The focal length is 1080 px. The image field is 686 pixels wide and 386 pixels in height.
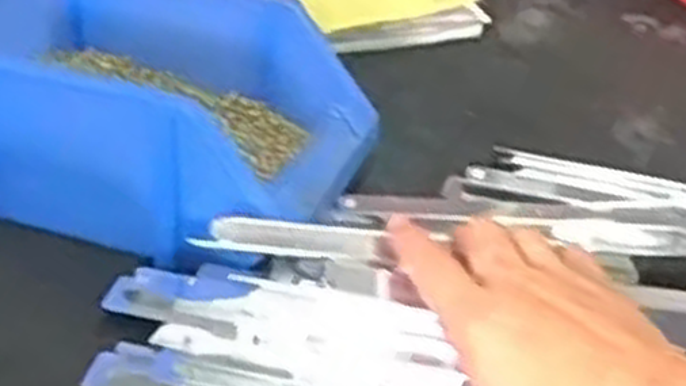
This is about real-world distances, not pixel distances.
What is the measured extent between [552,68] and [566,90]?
3.6 centimetres

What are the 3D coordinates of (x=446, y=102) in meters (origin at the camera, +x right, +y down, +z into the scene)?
(0.075, -0.066, 0.782)

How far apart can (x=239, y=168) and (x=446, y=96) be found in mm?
272

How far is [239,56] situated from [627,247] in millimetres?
262

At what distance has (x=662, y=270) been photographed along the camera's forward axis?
59.4cm

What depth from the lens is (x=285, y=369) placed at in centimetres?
52.0

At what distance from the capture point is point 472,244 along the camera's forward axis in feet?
1.628

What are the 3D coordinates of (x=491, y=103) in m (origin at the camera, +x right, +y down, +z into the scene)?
(0.108, -0.065, 0.789)

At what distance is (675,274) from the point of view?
596 millimetres

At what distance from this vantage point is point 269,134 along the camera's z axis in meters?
0.672

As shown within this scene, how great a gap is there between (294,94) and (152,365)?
0.214 m

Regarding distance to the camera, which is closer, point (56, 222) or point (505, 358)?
point (505, 358)

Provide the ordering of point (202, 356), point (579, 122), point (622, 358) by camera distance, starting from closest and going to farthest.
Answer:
1. point (622, 358)
2. point (202, 356)
3. point (579, 122)

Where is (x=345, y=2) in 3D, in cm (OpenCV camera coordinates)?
(0.2, -15.2, 86.1)

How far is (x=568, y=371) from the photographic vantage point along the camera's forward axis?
0.420 meters

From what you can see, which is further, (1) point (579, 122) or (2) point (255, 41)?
(1) point (579, 122)

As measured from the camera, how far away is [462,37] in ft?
2.804

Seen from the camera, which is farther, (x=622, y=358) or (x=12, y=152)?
(x=12, y=152)

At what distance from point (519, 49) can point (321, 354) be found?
417 mm

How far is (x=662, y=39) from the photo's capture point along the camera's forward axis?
0.887 metres

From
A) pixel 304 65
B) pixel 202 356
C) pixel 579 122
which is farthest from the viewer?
pixel 579 122

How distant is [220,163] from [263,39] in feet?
0.447

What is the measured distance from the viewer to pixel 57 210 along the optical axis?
2.054 feet
